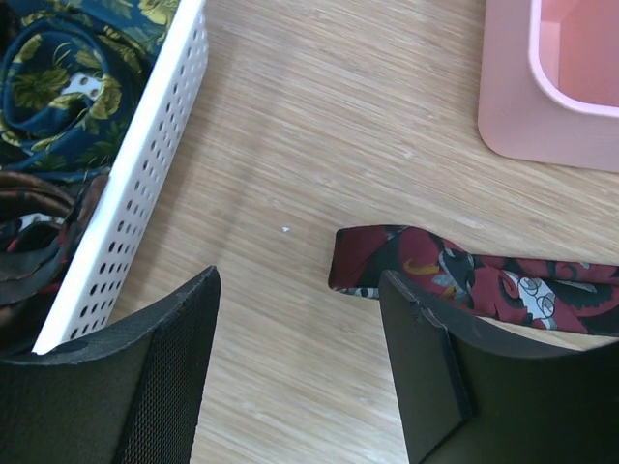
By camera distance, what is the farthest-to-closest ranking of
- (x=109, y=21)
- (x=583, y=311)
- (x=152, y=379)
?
(x=583, y=311), (x=109, y=21), (x=152, y=379)

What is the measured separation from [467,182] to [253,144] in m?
0.145

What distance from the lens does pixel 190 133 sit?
10.20 inches

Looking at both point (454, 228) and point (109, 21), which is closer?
point (109, 21)

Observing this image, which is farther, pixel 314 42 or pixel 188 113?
pixel 314 42

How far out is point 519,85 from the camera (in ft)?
0.628

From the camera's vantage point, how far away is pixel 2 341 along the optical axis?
19.1cm

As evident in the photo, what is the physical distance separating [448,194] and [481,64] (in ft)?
0.329

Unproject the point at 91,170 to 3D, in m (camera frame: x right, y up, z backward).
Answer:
(-0.122, 0.036, -0.211)

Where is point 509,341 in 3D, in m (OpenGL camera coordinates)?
(0.040, -0.021, -0.075)

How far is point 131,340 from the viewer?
0.243ft

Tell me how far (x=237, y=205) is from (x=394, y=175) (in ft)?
0.347

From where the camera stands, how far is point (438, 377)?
8.2cm

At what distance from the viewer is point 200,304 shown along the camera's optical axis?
0.120m

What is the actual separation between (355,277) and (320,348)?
0.067 m

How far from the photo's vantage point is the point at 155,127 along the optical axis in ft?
0.573

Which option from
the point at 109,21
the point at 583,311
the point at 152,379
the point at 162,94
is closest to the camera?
the point at 152,379

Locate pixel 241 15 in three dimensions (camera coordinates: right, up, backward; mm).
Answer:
(-50, 159, -275)

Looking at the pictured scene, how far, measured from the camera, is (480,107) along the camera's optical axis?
0.818 feet

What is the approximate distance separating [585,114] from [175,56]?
19.3cm

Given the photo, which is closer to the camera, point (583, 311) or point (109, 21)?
point (109, 21)

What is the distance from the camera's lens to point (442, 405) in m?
0.080

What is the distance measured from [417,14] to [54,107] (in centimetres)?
24.9
